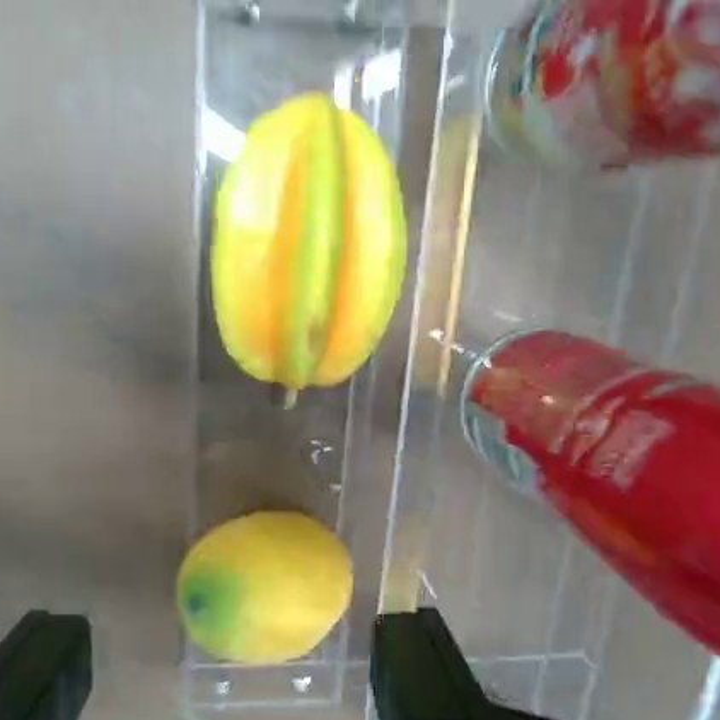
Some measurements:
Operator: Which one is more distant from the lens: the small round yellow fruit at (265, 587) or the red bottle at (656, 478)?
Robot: The small round yellow fruit
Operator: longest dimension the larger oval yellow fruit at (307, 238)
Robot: 10.2 cm
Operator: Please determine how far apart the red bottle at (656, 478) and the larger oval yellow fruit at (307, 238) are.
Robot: 12.9 cm
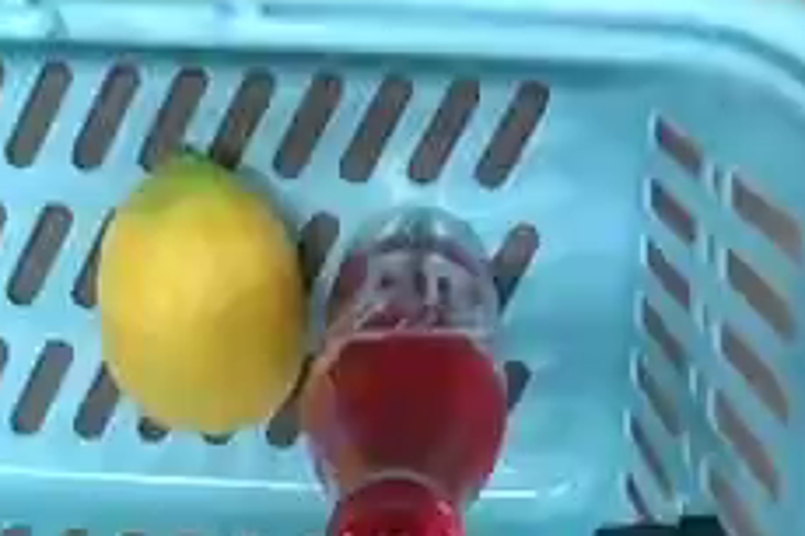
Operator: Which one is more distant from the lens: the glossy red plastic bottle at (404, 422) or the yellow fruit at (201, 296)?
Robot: The yellow fruit
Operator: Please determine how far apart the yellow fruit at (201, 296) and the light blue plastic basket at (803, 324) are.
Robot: 17.6 cm
